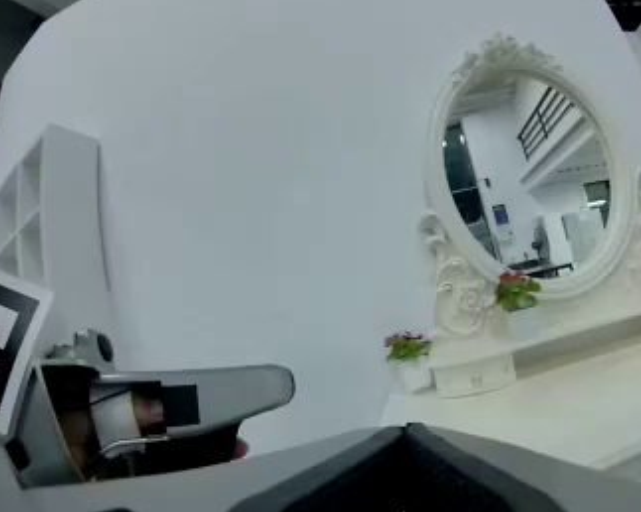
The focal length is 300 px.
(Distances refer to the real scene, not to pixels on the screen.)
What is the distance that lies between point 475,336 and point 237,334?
2.092 ft

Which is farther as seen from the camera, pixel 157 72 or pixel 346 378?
pixel 157 72

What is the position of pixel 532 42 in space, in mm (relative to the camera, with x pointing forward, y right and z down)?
(596, 539, -615)

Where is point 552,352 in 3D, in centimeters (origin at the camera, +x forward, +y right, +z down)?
(51.2, 50.6, 21.7)

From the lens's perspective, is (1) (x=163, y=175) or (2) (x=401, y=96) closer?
(2) (x=401, y=96)

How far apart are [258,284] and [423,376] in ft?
1.607

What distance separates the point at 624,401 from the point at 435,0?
1.096 meters

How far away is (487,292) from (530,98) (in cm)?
55.9

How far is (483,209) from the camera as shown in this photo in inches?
27.13

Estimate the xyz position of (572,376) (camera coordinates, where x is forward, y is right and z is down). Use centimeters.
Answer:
(41.5, 47.3, 23.5)

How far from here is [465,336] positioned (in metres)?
0.617

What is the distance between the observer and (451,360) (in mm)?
523

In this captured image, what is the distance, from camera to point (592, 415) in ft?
0.916

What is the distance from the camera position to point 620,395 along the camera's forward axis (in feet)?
0.932

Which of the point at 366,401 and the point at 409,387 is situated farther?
the point at 366,401

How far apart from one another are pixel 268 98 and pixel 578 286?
0.976 metres

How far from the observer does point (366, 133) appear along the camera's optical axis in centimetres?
75.3

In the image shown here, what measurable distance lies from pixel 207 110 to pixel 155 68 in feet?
1.273

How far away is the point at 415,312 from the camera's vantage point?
0.696 m

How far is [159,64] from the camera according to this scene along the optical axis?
104.2 centimetres

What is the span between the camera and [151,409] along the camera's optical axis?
0.129 metres
